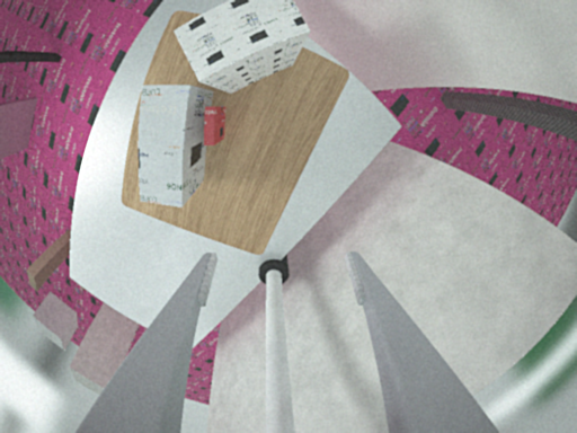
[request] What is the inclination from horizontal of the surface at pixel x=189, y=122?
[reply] 88 deg
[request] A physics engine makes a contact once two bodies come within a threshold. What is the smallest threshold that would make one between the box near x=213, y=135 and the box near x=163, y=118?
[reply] 0.6 inches
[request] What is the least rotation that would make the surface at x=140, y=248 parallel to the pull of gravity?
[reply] 90 deg
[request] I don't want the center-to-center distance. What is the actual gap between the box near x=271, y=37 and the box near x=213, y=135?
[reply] 1.2 inches
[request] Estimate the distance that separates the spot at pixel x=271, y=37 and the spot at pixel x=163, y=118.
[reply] 8.3 inches
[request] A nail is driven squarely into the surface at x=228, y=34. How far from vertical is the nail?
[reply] 0 deg
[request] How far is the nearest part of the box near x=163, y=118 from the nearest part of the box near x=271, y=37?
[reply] 1.3 inches
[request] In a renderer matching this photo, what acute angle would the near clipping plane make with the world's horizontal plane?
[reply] 27 deg
